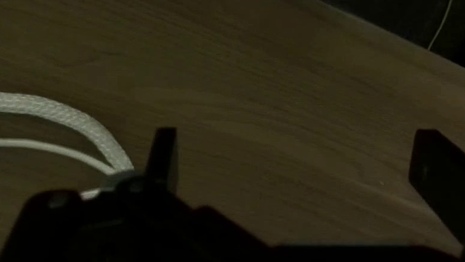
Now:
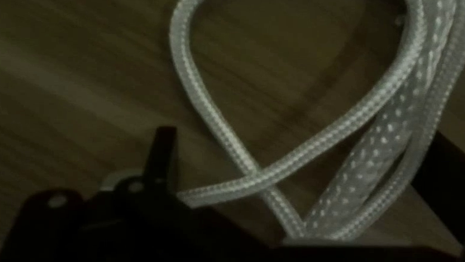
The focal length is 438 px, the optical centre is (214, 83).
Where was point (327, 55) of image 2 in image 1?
hidden
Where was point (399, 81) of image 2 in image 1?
hidden
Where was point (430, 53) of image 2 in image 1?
hidden
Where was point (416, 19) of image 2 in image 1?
hidden
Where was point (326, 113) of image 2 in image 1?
hidden
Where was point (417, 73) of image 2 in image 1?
hidden
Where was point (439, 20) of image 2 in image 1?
hidden
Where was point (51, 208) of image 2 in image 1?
on the gripper
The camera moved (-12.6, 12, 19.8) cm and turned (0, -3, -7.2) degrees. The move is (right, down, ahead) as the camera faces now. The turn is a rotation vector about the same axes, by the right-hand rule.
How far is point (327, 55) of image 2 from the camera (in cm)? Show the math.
In image 1: hidden, so can't triangulate
Depth ≈ 15.4 cm
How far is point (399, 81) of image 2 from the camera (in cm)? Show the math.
In image 1: hidden, so can't triangulate
Depth ≈ 14.8 cm
